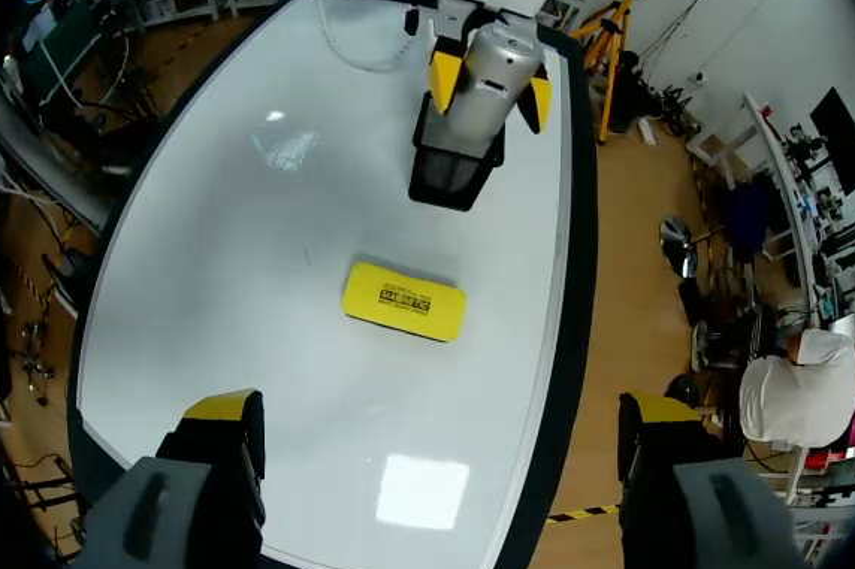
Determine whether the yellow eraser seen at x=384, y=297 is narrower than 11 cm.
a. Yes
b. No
a.
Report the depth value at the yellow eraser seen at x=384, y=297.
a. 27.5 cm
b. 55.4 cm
a.
